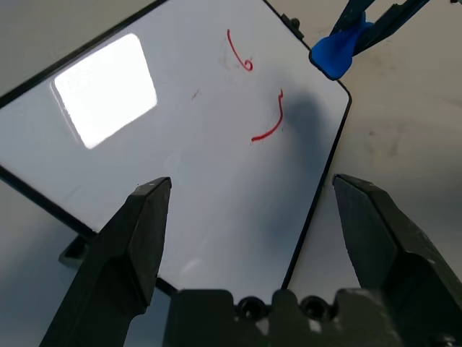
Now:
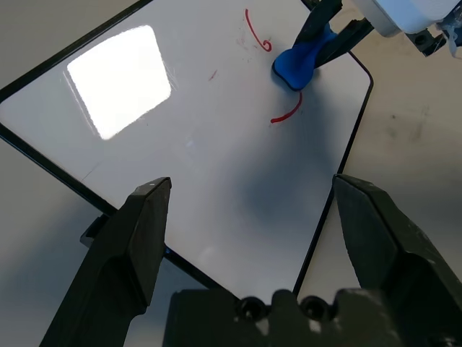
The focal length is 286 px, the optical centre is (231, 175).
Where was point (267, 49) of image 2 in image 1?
[248, 68]
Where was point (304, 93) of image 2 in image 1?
[285, 112]
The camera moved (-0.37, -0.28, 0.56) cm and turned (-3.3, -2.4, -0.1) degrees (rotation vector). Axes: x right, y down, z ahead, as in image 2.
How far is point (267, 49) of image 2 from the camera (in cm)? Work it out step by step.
Same point in image 1: (248, 68)
Lens distortion: small
With the camera's turn undone = (248, 68) rotated by (3.3, 2.4, 0.1) degrees = (261, 48)
Shift in x = 261 - 267 = -6 px, too small to triangulate
Estimated depth ≈ 25.0 cm
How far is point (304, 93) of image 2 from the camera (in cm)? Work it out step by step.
Same point in image 1: (285, 112)
Lens distortion: small
With the camera's turn undone = (285, 112) rotated by (3.3, 2.4, 0.1) degrees = (299, 94)
Shift in x = 299 - 304 = -5 px, too small to triangulate
Estimated depth ≈ 25.8 cm
